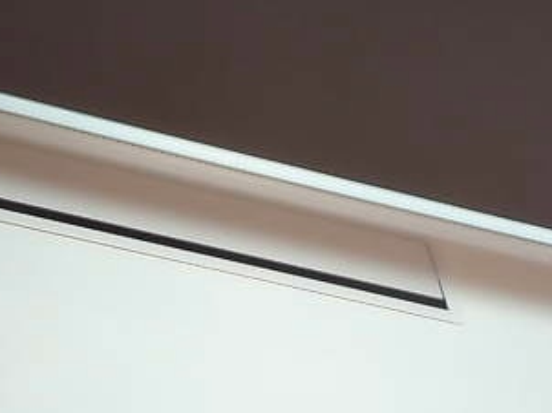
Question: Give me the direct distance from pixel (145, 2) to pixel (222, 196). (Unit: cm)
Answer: Around 16.5 cm.

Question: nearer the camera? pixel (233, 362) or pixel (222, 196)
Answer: Pixel (233, 362).

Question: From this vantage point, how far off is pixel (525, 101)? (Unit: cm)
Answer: Around 69.1 cm.

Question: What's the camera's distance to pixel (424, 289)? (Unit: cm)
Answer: Around 66.7 cm.

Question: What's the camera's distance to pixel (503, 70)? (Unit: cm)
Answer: Around 67.4 cm.

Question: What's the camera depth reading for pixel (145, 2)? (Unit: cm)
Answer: Around 64.1 cm.

